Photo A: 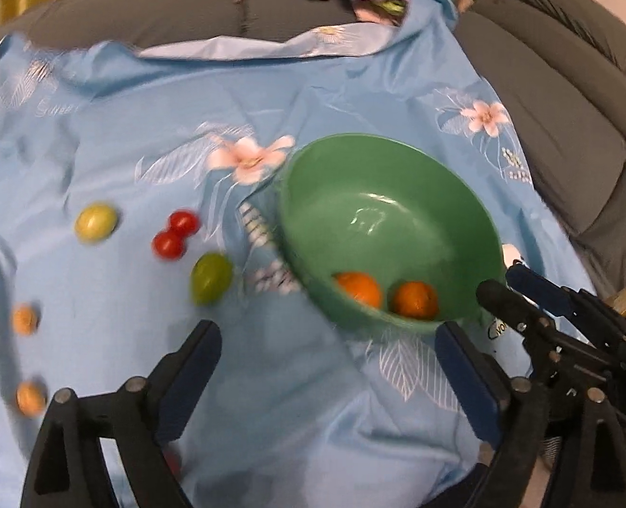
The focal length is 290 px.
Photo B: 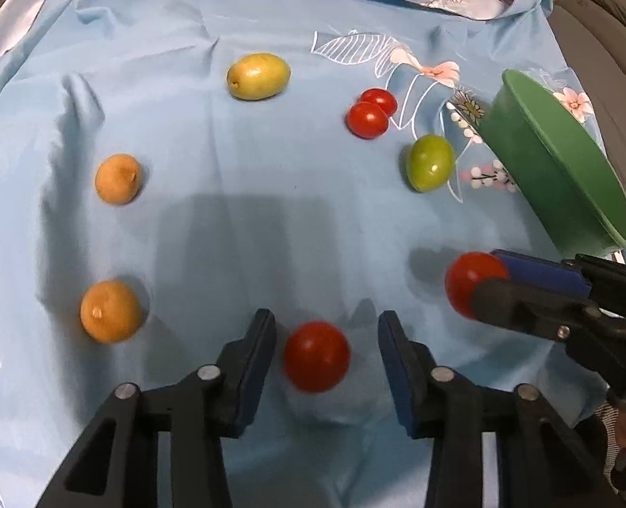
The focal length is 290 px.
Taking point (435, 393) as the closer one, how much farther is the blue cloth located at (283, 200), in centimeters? 8.9
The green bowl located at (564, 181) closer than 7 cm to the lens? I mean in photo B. no
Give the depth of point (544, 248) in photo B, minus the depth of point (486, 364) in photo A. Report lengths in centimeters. 8.0
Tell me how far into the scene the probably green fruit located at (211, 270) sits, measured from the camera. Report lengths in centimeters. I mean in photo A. 21.6
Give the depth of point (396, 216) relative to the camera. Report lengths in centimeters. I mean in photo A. 32.4
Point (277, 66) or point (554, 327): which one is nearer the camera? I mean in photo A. point (554, 327)
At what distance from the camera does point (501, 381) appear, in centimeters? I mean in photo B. 10.9
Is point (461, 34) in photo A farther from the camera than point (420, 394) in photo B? yes
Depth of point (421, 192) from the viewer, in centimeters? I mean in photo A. 31.5
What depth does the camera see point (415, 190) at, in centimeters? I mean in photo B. 18.5
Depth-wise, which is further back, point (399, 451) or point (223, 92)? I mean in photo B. point (223, 92)
